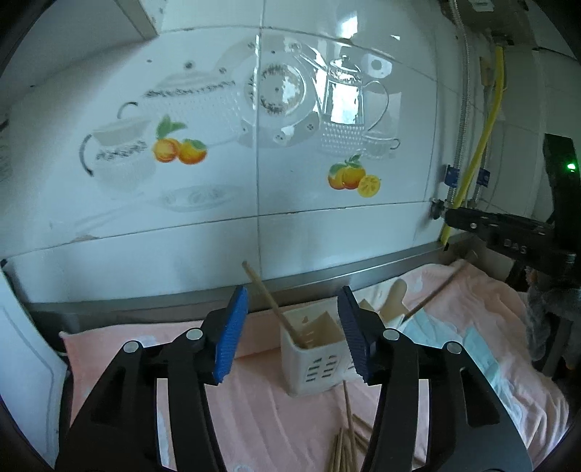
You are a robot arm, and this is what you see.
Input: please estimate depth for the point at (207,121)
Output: approximately 21.8 centimeters
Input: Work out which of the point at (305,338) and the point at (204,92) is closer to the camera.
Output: the point at (204,92)
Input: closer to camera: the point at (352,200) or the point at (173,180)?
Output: the point at (173,180)
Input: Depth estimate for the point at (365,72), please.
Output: approximately 24.5 centimeters
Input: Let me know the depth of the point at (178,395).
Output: approximately 4.6 centimeters
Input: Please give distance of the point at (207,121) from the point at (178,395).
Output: approximately 25.3 centimeters
